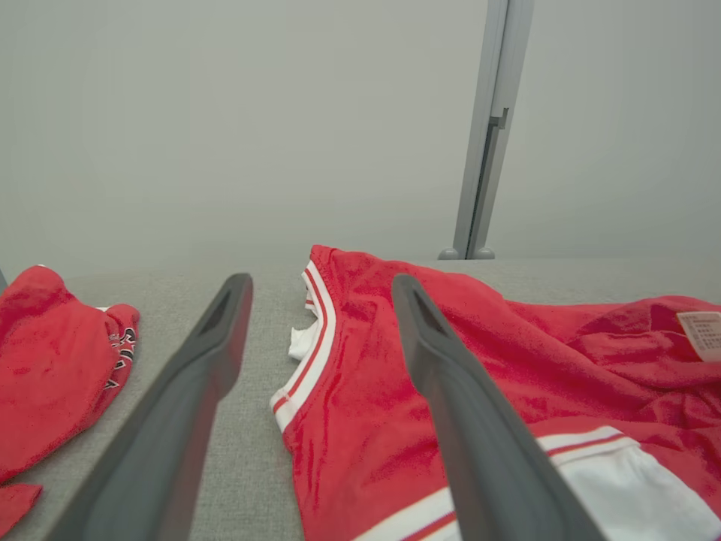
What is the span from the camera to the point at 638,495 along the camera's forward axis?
17.3 centimetres

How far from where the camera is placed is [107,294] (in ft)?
1.222

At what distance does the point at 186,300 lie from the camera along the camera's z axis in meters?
0.354

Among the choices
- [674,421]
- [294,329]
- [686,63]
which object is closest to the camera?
[674,421]

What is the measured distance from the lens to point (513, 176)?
682mm

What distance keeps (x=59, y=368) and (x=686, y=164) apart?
95.8 cm

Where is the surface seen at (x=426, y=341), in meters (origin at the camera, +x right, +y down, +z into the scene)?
(0.014, 0.016, 0.083)

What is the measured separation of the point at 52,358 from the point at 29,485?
106mm

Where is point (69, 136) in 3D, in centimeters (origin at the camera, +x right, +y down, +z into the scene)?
(-51.2, -23.6, 59.1)

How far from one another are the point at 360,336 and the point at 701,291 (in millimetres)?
359

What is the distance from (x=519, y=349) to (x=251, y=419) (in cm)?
18.0

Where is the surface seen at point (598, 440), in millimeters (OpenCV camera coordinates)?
(118, 84, 188)

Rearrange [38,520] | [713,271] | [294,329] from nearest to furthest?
1. [38,520]
2. [294,329]
3. [713,271]

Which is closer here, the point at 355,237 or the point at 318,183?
the point at 318,183

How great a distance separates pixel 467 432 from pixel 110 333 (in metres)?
0.296

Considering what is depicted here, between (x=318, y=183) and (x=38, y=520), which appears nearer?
(x=38, y=520)

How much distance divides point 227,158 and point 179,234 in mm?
188

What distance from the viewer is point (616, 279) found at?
404 mm

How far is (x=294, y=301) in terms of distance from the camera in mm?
350

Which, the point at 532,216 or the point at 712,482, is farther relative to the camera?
the point at 532,216

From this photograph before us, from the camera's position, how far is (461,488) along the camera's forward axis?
66 mm

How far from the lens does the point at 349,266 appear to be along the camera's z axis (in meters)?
0.320

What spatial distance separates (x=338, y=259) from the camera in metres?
0.324
